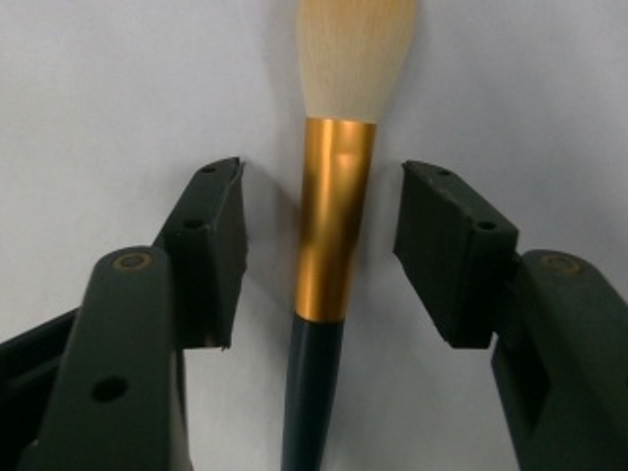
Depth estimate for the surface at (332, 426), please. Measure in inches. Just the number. 4.9
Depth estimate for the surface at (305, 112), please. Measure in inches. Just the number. 4.0
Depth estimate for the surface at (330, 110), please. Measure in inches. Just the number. 3.4
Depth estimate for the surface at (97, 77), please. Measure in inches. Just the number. 3.8
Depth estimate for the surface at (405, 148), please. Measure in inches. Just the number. 4.2
